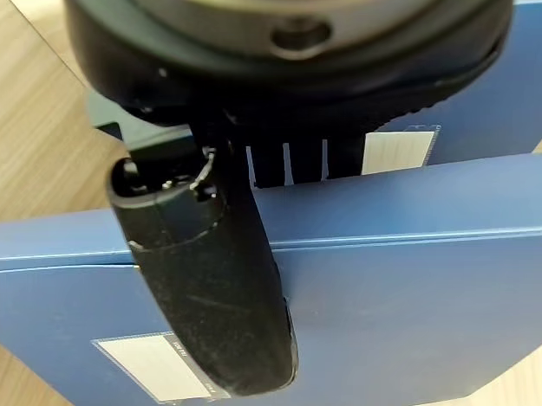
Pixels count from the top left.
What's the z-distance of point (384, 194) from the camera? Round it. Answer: 10 centimetres
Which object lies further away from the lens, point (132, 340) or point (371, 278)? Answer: point (132, 340)
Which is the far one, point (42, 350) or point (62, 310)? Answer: point (42, 350)
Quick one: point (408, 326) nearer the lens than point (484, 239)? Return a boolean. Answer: false
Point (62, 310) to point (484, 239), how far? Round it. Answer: 17 centimetres
